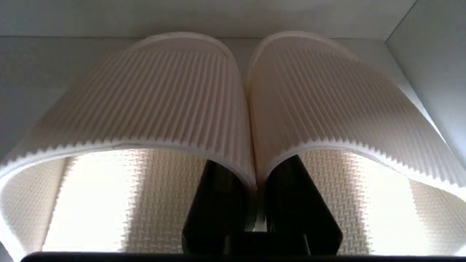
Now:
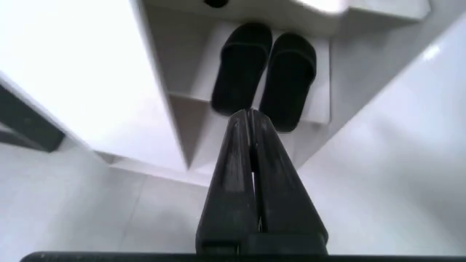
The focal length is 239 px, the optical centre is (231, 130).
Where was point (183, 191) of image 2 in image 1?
out of view
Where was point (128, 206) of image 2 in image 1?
out of view
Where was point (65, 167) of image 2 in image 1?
out of view
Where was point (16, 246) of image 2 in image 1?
out of view
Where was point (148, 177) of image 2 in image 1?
out of view
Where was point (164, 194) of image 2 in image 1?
out of view
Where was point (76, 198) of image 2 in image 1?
out of view
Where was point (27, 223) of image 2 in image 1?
out of view
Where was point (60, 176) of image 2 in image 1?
out of view
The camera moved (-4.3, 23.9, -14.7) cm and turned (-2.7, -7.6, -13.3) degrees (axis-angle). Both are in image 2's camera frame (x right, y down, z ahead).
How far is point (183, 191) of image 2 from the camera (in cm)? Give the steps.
Same point in image 1: out of view, so can't triangulate
Estimated depth ≈ 83.7 cm
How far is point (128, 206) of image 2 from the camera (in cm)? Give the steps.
Same point in image 1: out of view, so can't triangulate
Estimated depth ≈ 81.0 cm
